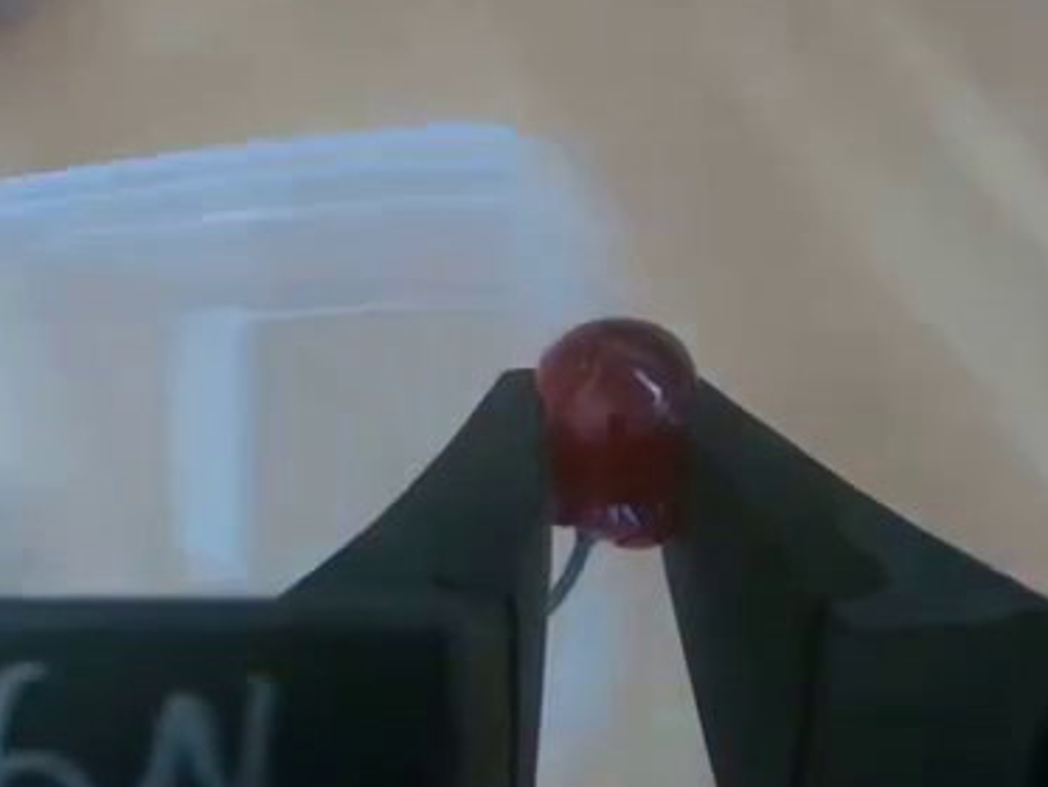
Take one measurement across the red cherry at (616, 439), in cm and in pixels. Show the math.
Physical size ≈ 2.4 cm
Edge pixels: (616, 319), (616, 543)
Size in pixels = 543 - 319 = 224 px
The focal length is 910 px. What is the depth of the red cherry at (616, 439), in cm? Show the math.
Distance = focal length × physical size / size in pixels = 910 × 2.4 / 224 = 9.8 cm
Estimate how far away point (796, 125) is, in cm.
23.7
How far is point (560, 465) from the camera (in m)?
0.094
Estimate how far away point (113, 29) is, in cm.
31.6
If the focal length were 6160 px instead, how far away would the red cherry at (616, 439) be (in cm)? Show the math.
Distance = focal length × physical size / size in pixels = 6160 × 2.4 / 224 = 66.0 cm
